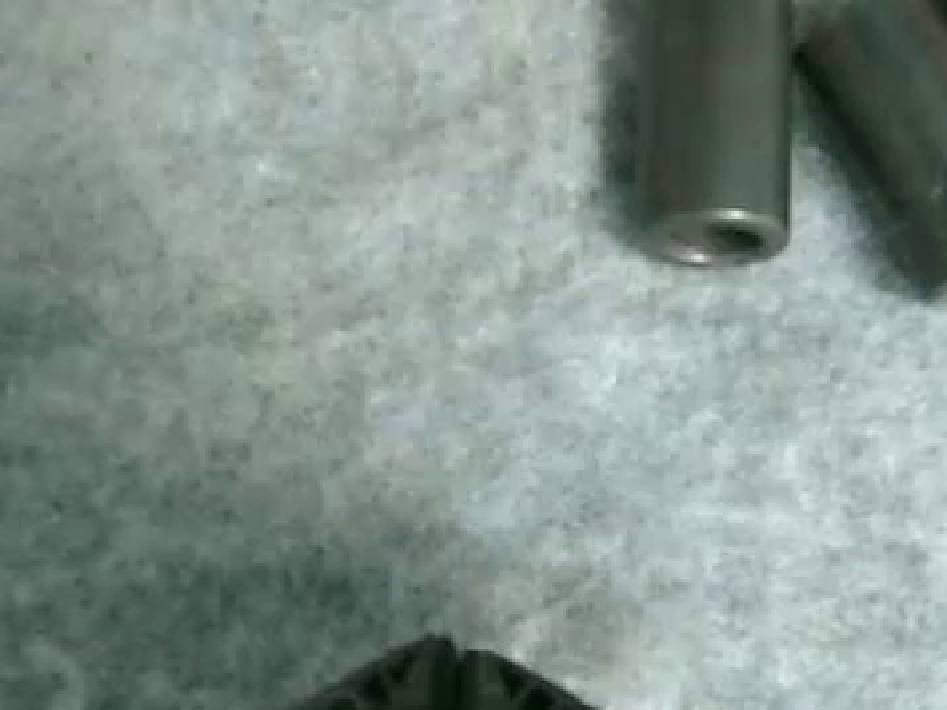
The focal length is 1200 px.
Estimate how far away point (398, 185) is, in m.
0.143
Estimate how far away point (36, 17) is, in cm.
14.6
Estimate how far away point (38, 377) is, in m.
0.138
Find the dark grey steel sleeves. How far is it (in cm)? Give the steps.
Pixel: (713, 94)
Edge pixels: (633, 100), (793, 100)
Apparent size = 793 - 633 = 160 px
Actual size ~ 1.8 cm
Depth = focal length * actual size / apparent size = 1200 * 1.8 / 160 = 13.5 cm
